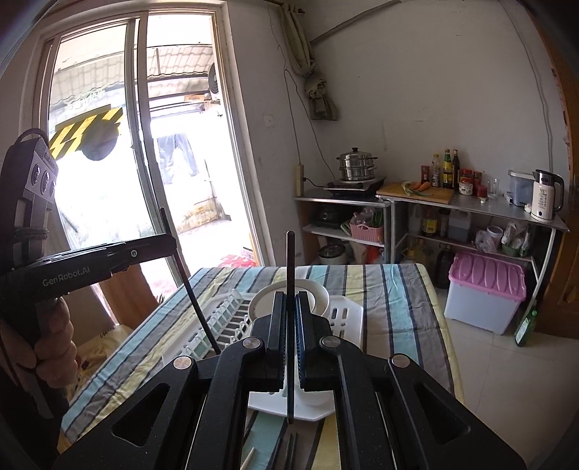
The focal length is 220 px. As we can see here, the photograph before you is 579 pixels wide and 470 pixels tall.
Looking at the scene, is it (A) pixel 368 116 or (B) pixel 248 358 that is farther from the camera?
(A) pixel 368 116

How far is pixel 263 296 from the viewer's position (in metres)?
0.449

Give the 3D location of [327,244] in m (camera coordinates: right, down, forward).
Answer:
(0.331, 0.019, 1.846)

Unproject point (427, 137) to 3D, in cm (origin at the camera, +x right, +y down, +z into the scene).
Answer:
(95.9, -72.3, 118.7)

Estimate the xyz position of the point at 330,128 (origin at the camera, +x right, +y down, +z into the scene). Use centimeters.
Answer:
(36.6, -96.4, 169.0)

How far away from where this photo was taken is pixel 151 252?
5.82 inches

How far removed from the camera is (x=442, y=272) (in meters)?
1.307

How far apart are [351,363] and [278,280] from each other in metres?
0.573

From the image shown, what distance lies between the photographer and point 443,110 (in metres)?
1.006

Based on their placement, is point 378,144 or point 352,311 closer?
point 352,311

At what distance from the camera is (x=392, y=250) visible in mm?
1298

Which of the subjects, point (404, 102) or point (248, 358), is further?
point (404, 102)

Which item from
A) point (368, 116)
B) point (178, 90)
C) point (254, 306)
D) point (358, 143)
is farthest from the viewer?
point (178, 90)

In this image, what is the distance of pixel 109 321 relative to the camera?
2.746 feet

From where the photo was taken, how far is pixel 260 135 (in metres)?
1.367

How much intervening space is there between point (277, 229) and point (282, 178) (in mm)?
367

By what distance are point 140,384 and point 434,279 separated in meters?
1.777

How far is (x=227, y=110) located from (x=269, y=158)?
459mm

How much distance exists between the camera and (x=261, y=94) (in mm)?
1280

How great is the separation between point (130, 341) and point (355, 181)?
143.3 centimetres

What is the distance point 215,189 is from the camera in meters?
3.333

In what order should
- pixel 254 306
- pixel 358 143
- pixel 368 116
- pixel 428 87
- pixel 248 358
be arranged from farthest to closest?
1. pixel 358 143
2. pixel 368 116
3. pixel 428 87
4. pixel 254 306
5. pixel 248 358

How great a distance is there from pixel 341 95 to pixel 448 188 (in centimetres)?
110.1
